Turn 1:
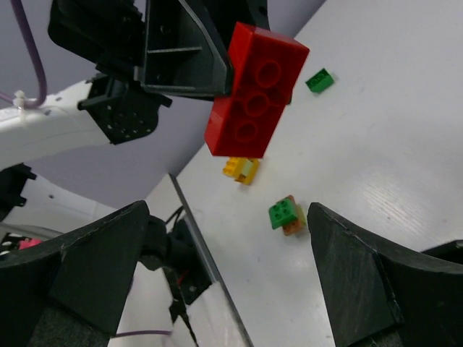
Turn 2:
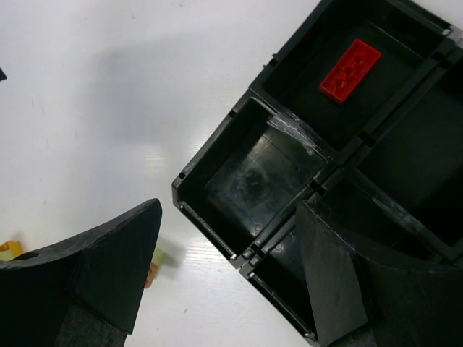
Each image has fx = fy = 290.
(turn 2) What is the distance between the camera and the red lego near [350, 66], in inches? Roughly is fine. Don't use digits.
Twelve inches

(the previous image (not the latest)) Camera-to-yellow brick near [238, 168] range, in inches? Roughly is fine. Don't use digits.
Twenty-two inches

